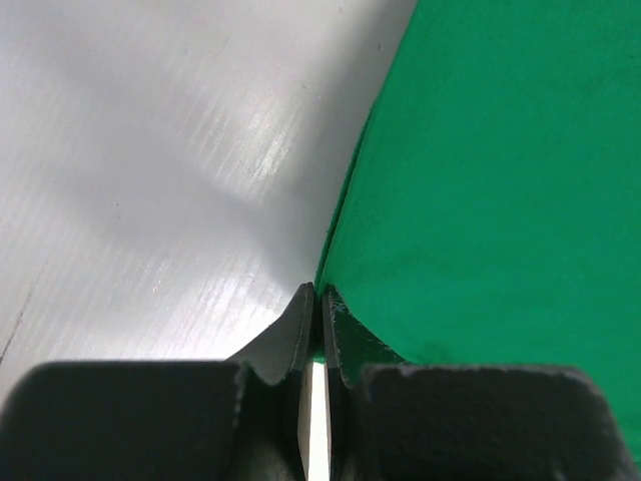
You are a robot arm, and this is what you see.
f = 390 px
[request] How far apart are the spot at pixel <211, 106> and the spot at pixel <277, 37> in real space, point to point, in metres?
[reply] 0.038 m
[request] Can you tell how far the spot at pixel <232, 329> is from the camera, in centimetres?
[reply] 18.8 cm
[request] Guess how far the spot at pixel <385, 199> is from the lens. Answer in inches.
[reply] 6.9 in
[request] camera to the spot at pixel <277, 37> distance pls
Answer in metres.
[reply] 0.154 m
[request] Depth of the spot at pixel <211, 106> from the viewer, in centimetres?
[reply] 15.5 cm
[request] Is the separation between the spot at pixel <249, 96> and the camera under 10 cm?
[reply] No
